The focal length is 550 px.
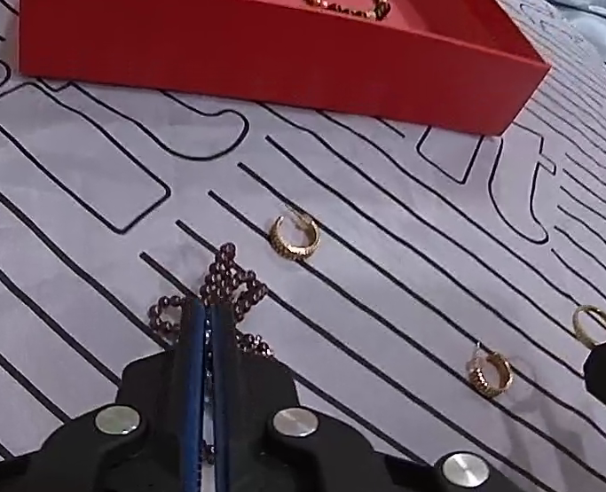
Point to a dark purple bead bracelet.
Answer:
(234,288)

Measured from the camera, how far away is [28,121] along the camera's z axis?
0.17 metres

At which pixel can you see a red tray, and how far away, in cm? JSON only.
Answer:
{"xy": [261, 44], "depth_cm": 19.7}

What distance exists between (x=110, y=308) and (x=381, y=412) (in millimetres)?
90

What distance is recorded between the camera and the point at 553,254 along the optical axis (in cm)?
24.6

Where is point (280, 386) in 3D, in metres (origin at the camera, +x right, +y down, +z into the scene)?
(-0.003, 0.025, 0.095)

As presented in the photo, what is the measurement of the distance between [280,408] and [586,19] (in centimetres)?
73.6

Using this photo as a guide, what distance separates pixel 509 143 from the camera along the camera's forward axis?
0.29 m

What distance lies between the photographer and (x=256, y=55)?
0.20m

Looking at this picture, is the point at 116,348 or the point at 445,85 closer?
the point at 116,348

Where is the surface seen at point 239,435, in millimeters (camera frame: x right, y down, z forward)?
(-9, 30, 81)

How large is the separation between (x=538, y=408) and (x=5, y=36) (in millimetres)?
265

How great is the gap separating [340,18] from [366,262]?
0.09 m

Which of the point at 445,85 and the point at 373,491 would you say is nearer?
the point at 373,491

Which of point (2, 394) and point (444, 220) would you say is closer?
point (2, 394)

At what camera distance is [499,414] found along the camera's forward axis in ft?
0.61

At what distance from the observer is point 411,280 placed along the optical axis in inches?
8.00

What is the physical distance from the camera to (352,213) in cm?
21.0

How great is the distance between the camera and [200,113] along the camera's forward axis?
0.682 feet
